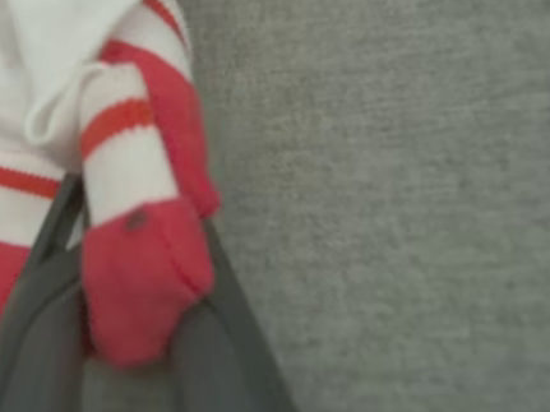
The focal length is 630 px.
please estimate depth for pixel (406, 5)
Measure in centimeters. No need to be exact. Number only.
11
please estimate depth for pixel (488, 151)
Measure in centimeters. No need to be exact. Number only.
10
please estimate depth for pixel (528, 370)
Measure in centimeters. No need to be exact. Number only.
9
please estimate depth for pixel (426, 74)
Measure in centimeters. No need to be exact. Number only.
11
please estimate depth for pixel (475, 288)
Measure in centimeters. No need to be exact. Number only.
9
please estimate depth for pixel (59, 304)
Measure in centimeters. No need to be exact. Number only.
7
